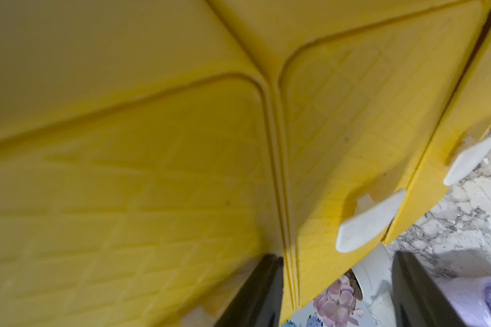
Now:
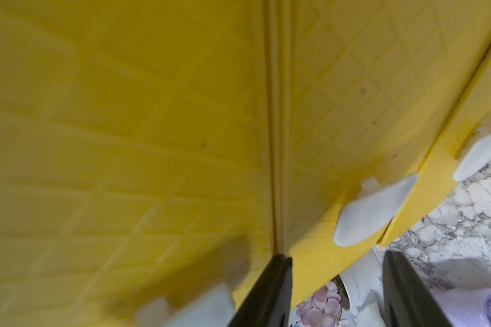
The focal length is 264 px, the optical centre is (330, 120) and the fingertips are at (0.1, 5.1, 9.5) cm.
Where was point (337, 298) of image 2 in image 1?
[350, 290]
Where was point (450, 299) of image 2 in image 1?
[453, 287]
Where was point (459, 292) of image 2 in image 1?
[461, 281]
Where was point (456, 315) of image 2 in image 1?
[458, 302]
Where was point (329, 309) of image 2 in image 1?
[343, 300]
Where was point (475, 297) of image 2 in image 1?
[474, 285]
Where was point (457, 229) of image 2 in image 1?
[457, 223]
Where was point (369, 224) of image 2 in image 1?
[366, 233]
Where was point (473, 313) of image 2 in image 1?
[474, 299]
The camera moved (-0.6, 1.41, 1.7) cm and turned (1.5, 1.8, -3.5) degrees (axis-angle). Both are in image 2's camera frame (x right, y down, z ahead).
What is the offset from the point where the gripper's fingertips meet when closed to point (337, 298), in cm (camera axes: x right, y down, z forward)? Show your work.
In image 1: (350, 290)
Lens distortion: small
Without the rotation = (350, 290) rotated by (-1.5, -1.8, 3.5) degrees = (331, 300)
Disparity in x = 331 - 337 = -6 px, too small to triangulate
Depth by eye ≈ 30.7 cm
Right of the camera ≈ 0.8 cm
Down from the camera ≈ 19.5 cm
Offset = (right, down, depth) - fingertips = (0.8, 19.5, 30.7) - (0.1, 5.1, 9.5) = (0.7, 14.4, 21.2) cm
Between the fingers? no
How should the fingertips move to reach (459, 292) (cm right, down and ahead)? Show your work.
In image 1: (461, 281)
Lens distortion: small
Without the rotation = (461, 281) rotated by (-1.5, -1.8, 3.5) degrees = (443, 296)
Disparity in x = 443 - 459 = -16 px
Pixels from centre = 443 - 330 = 113 px
Depth = (focal length * move right - pixels from centre * move ahead) / disparity = (264 * (-0.6) - 113 * 1.7) / (-16) = (-158.4 - 192.1) / (-16) = -350.5 / (-16) = 21.9 cm
Right of the camera ≈ 10.7 cm
Down from the camera ≈ 13.4 cm
Offset = (right, down, depth) - fingertips = (10.7, 13.4, 21.9) - (0.1, 5.1, 9.5) = (10.6, 8.3, 12.4) cm
Between the fingers? no
